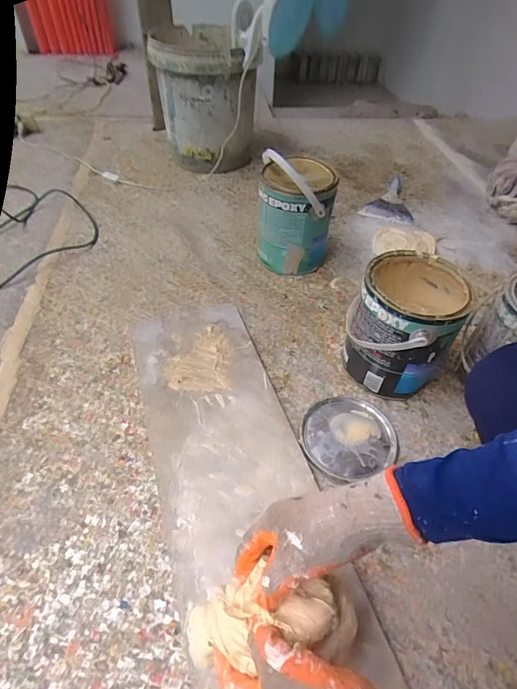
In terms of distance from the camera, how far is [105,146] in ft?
4.41

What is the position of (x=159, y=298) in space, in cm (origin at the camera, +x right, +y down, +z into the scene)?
(-20.9, -9.6, 84.8)

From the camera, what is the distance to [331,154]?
4.539 feet

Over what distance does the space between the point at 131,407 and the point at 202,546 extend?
0.26 m

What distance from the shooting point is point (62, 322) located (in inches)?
31.16

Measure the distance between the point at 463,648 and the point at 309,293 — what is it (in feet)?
2.06

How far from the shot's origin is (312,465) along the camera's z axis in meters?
0.60

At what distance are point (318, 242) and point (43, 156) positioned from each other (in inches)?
38.00

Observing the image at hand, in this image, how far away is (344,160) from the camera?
4.448ft

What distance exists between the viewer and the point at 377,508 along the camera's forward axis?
31.8cm

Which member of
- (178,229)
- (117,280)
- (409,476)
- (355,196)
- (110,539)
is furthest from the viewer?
(355,196)

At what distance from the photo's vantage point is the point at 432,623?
47.8 centimetres

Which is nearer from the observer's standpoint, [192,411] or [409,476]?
[409,476]

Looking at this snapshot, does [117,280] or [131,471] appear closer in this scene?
[131,471]

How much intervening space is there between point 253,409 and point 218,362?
0.12 m

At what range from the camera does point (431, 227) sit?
1.08 metres

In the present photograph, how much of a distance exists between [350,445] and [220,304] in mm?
386

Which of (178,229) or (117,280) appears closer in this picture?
(117,280)

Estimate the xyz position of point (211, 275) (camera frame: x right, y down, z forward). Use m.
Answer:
(-0.106, -0.155, 0.905)

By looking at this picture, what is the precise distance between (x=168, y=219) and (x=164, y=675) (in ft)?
3.07

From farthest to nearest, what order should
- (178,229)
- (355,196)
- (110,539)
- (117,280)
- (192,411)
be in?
(355,196) → (178,229) → (117,280) → (192,411) → (110,539)

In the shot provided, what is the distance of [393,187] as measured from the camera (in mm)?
1191

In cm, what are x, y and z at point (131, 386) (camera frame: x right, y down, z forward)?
(-21.7, 7.2, 68.9)
